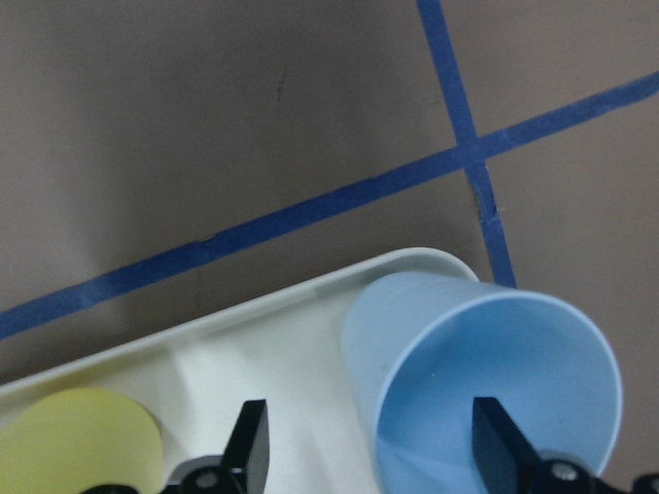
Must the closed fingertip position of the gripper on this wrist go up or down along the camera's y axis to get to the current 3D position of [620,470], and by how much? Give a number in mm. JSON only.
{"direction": "down", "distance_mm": 63}

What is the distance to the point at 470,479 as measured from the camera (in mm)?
162

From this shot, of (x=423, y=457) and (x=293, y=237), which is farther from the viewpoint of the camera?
(x=293, y=237)

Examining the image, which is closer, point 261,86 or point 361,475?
point 261,86

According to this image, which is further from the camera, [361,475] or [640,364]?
[640,364]

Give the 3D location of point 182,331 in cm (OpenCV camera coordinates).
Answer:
(-6.0, 3.4, 19.3)

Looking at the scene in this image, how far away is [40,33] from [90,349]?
12.0cm

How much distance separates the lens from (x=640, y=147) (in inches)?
9.04

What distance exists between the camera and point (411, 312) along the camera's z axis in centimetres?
16.4

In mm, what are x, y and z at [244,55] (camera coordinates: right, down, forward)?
(-34, -75, 186)

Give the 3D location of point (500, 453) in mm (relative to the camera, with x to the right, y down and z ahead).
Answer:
(45, 54, 126)

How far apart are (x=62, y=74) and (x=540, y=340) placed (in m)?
0.20

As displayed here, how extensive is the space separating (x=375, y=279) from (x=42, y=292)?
133mm

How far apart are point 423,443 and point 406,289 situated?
0.06m

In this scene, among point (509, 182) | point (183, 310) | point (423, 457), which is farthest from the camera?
point (509, 182)

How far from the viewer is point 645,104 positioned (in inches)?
8.91

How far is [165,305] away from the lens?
19.4 centimetres

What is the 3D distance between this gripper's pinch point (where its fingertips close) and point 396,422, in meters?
0.04

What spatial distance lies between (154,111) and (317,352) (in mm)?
118

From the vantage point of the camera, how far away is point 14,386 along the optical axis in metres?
0.18

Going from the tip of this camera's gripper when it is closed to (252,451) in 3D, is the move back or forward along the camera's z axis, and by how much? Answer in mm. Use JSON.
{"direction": "back", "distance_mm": 34}

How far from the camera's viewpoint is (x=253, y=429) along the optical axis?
13.3 cm

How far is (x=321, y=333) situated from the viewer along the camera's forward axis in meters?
0.21

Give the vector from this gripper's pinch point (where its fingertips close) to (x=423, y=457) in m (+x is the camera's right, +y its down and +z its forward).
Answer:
(0.021, 0.019, 0.014)

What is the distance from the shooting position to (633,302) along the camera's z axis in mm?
243

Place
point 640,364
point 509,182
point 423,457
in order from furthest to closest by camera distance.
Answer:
point 640,364 > point 509,182 > point 423,457

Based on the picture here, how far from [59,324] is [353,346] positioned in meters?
0.12
